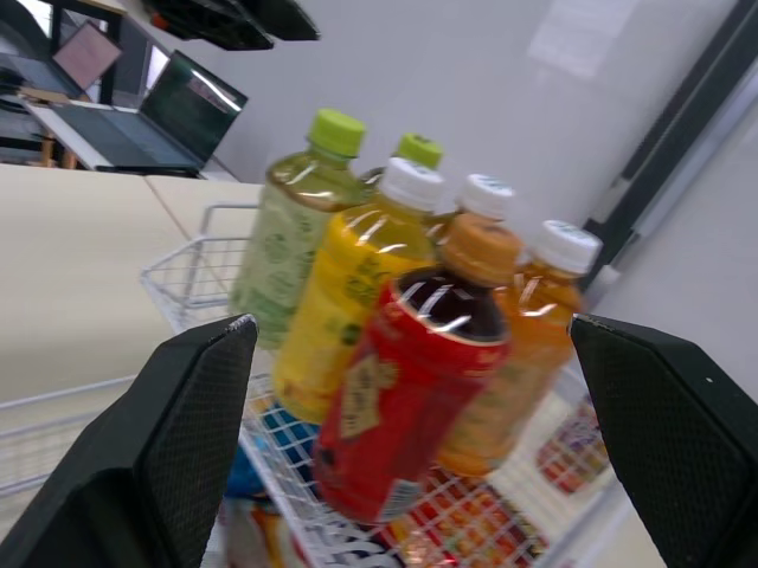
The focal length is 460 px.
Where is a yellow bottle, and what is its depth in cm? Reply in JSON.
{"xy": [374, 241], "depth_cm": 23.7}
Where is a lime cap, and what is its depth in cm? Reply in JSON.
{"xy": [338, 133], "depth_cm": 27.6}
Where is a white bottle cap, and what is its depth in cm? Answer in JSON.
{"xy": [409, 184], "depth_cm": 24.2}
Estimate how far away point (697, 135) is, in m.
0.673
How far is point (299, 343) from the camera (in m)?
0.268
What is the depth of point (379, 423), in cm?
20.8
